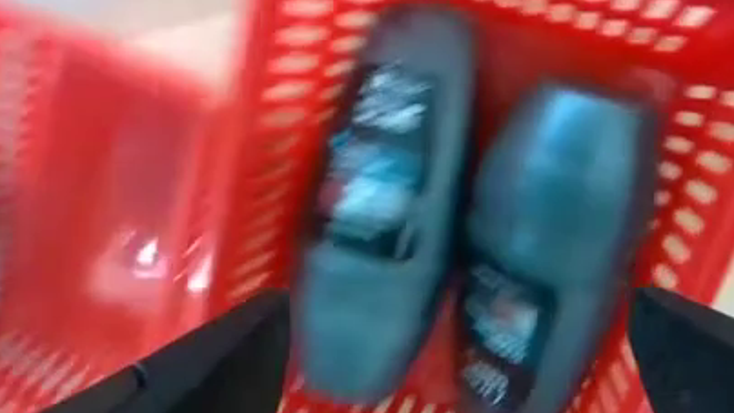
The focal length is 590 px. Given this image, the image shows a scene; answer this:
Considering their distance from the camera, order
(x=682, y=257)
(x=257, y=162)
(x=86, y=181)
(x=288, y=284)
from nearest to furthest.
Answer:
(x=682, y=257) → (x=257, y=162) → (x=288, y=284) → (x=86, y=181)

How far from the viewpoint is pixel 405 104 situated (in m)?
0.153

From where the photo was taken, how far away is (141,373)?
74 millimetres

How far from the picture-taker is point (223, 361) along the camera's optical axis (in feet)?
0.254

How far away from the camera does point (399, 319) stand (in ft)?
0.521

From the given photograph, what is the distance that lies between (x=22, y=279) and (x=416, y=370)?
0.167 m

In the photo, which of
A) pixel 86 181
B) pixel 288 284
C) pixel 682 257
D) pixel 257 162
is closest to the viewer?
pixel 682 257

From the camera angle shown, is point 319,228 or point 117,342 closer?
point 319,228

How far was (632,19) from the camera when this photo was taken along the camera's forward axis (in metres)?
0.138

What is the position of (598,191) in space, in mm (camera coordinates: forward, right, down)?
(133, 53, -3)

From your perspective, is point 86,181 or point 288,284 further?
point 86,181

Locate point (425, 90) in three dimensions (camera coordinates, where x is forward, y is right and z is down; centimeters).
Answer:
(15.3, 1.5, -3.0)

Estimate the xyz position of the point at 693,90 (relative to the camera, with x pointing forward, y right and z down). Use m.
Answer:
(0.150, 0.086, -0.031)

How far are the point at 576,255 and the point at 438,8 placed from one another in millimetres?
76

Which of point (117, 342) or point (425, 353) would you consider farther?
point (117, 342)

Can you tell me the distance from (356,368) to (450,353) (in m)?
0.038

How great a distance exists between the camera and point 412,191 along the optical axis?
0.500 feet

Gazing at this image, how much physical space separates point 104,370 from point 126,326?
23mm

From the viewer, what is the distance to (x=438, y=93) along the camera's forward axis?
0.499ft

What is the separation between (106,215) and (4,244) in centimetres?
4.6

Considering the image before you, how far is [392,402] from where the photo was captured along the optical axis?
0.193m

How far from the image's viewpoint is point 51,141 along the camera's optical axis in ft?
0.767
